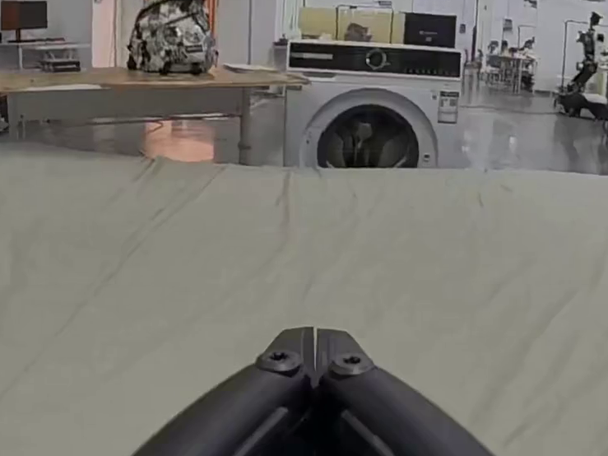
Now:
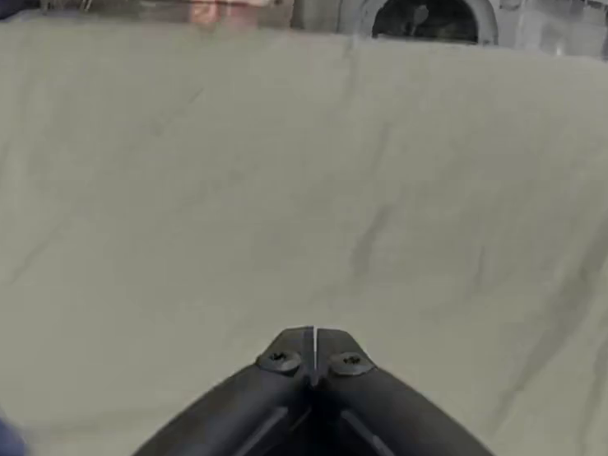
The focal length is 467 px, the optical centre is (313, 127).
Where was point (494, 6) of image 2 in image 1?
[433, 121]
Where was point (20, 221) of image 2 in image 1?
out of view
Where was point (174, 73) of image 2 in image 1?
[122, 217]
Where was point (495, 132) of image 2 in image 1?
[419, 266]
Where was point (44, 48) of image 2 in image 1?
[1, 185]
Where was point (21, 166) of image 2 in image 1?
out of view
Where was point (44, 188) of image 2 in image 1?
[6, 336]
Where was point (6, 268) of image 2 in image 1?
out of view
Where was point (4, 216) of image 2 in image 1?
out of view
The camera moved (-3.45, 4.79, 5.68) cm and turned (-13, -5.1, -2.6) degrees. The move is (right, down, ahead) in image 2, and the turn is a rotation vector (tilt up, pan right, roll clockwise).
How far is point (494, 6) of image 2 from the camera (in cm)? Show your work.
In image 1: (433, 121)
Lens distortion: too large to triangulate
Depth ~ 140.0 cm
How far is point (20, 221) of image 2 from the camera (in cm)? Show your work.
In image 1: out of view, so can't triangulate
Depth ~ 33.1 cm
